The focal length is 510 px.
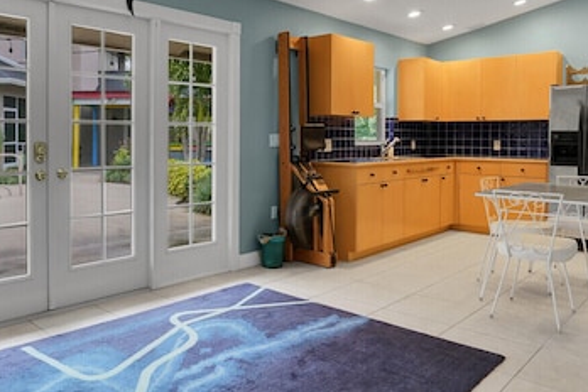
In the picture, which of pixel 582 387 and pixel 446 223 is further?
pixel 446 223

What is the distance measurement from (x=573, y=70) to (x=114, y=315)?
589 centimetres

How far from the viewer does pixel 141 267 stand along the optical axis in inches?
149

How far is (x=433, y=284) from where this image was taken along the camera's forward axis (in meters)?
4.34

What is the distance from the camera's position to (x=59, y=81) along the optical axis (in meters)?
3.06

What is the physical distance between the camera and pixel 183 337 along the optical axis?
9.74 ft

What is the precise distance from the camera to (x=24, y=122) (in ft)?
9.64

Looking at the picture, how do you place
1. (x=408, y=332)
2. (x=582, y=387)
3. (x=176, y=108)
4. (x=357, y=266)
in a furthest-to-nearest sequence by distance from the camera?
(x=357, y=266), (x=176, y=108), (x=408, y=332), (x=582, y=387)

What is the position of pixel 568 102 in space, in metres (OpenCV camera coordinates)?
(2.85, -1.02, 5.83)

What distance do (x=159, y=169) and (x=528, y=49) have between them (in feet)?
16.9

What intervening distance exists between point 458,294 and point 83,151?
292 cm

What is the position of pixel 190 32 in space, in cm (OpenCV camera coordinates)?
(-84, -131, 392)

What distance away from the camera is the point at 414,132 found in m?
7.26

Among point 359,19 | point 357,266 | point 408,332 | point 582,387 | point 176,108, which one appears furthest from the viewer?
point 359,19

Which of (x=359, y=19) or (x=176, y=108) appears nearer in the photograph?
(x=176, y=108)

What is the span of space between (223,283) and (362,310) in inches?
43.8

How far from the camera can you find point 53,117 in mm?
3054

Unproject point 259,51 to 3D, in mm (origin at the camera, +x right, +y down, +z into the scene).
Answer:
(-322, -1315, 4525)

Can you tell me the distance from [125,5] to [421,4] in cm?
345

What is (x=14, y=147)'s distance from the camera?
2930 mm

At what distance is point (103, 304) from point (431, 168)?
4101 millimetres

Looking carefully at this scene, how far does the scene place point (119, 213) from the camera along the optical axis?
3.59 metres

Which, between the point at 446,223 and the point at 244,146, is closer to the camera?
the point at 244,146
